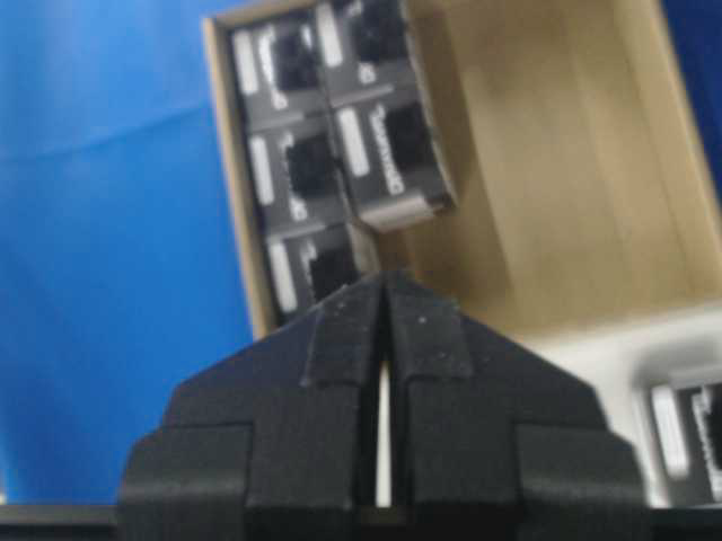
Q1. For the log: distance between the spot at (448, 53) and the spot at (225, 383)?
[A] 0.189 m
[B] 0.096 m
[C] 0.049 m
[D] 0.370 m
A1. [D] 0.370 m

Q2. How much deeper does the spot at (641, 268) sit in the image than the spot at (225, 383)?
[A] 0.109 m
[B] 0.180 m
[C] 0.297 m
[D] 0.492 m
A2. [C] 0.297 m

Q3. How far would I have to move to get from the black boxes @ (340, 148) to the spot at (641, 268) in a straight line?
[A] 0.268 m
[B] 0.171 m
[C] 0.658 m
[D] 0.420 m
A3. [B] 0.171 m

Q4. Guess how far the black boxes @ (340, 148) is from the lens.
[A] 0.381 m
[B] 0.684 m
[C] 1.230 m
[D] 2.210 m
A4. [A] 0.381 m

Q5. Which has more distance from the camera: the spot at (580, 169) or the spot at (527, 523)?
[A] the spot at (527, 523)
[B] the spot at (580, 169)
A5. [B] the spot at (580, 169)

Q6. Hey, which is nearer the camera, the spot at (570, 311) or the spot at (165, 487)?
[A] the spot at (570, 311)
[B] the spot at (165, 487)
A6. [B] the spot at (165, 487)

